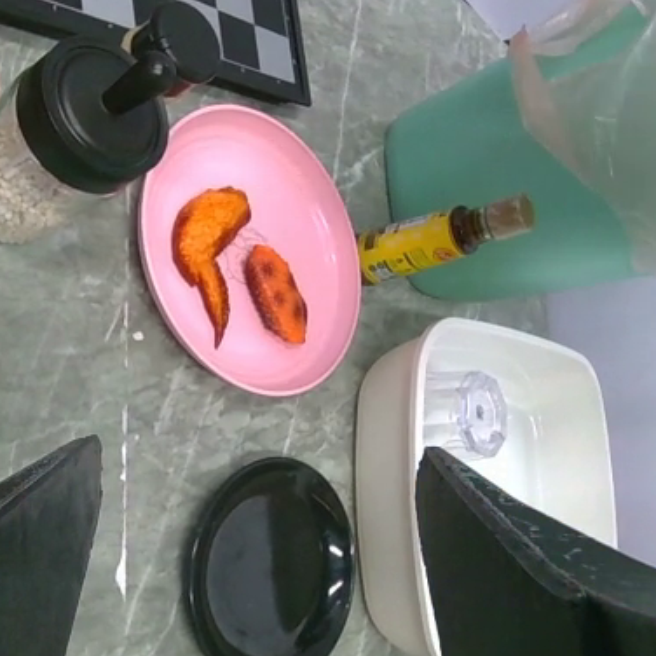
(1) Measured from the pink plate seen at 323,246, is the white tray seen at 384,477 up or down in the camera frame?
Solution: Down
(2) If the black-lidded jar were picked up and set down at the empty black plate seen at 271,569, which way would it have moved across the image: left or right?
Solution: Right
(3) Does the empty black plate seen at 271,569 have to move farther from or closer to the camera to get to the black-lidded jar?
Solution: Closer
(4) Across the image, toward the white tray seen at 384,477, which way does the black-lidded jar need to go? Left or right?
Solution: Right
(5) For the white tray seen at 384,477 to reach the black-lidded jar, which vertical direction in the image does it need to move?
Solution: Up
(6) What 3D move in camera directions (left/right, up/down, forward/back) takes the empty black plate seen at 271,569 to the position of the yellow-labelled bottle seen at 428,241?
Solution: Right by 11.6 centimetres, then up by 23.0 centimetres, then forward by 5.2 centimetres
